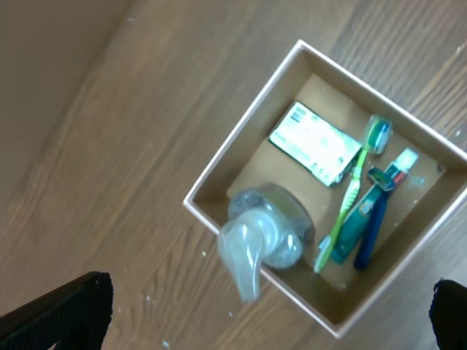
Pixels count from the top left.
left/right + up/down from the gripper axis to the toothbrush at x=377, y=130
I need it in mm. 107 millimetres right, 37 millimetres down
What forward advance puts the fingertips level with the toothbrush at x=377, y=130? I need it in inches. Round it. about 10 inches
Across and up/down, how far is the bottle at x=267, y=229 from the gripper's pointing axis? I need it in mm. 2 millimetres left, 87 millimetres down
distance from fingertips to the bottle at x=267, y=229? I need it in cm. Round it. about 18 centimetres
